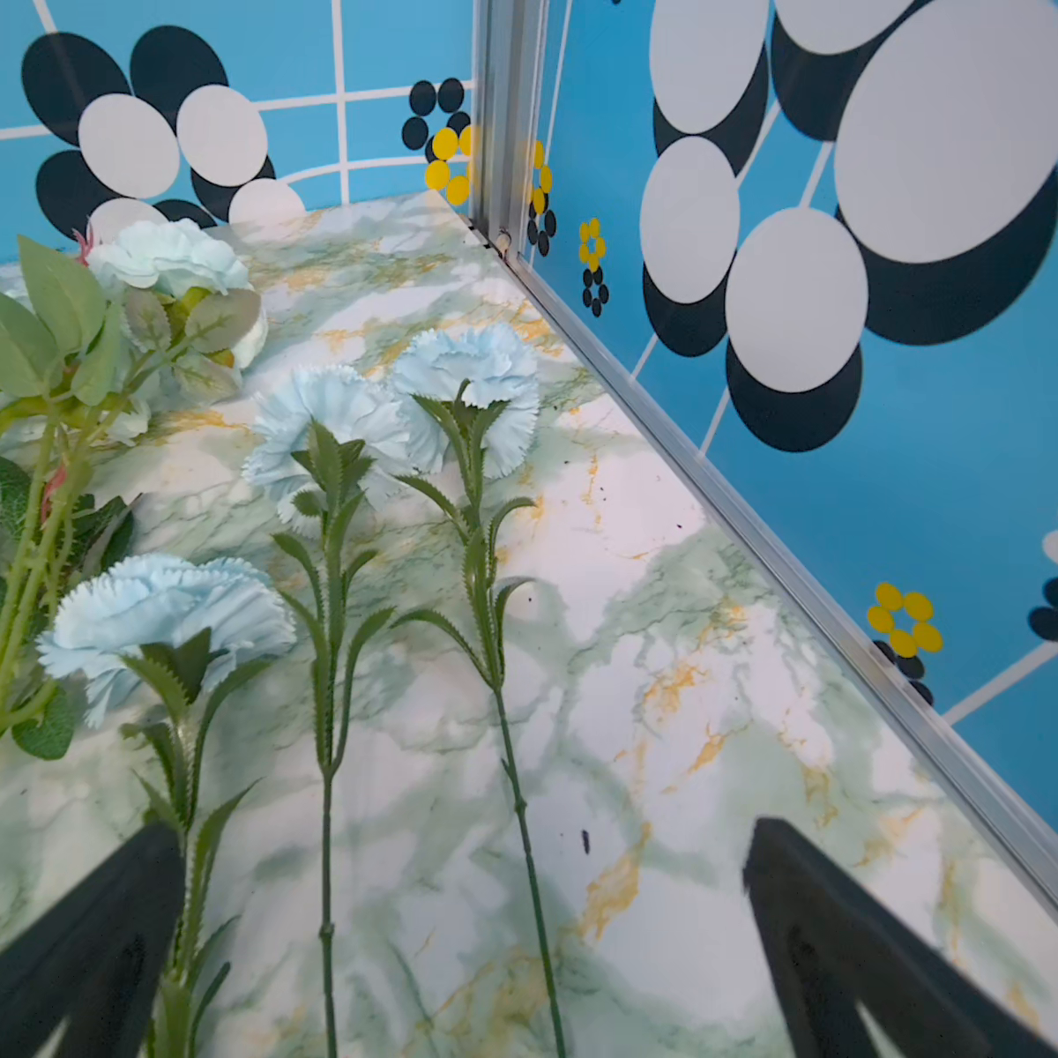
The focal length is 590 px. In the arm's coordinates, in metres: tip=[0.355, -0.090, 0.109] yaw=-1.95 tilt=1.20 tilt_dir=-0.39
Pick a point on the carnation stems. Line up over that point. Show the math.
Carnation stems: pixel (329, 823)
Where the gripper would land: (440, 958)
Gap right in the picture ~ -0.036 m
Gap up in the picture ~ 0.032 m
Picture right, in the arm's axes = (cos(yaw), sin(yaw)) = (cos(-1.95), sin(-1.95)) = (-0.370, -0.929)
Picture up, in the arm's axes = (-sin(yaw), cos(yaw)) = (0.929, -0.370)
Move = gap right * picture right + gap up * picture up = -0.036 * (-0.370, -0.929) + 0.032 * (0.929, -0.370) = (0.043, 0.022) m
Goal = tip + move = (0.355, -0.090) + (0.043, 0.022) = (0.398, -0.068) m
Distance to move = sqrt(0.043**2 + 0.022**2) = 0.048 m
Lined up to begin with (within 0.02 m)? 0.048 >= 0.02, so no
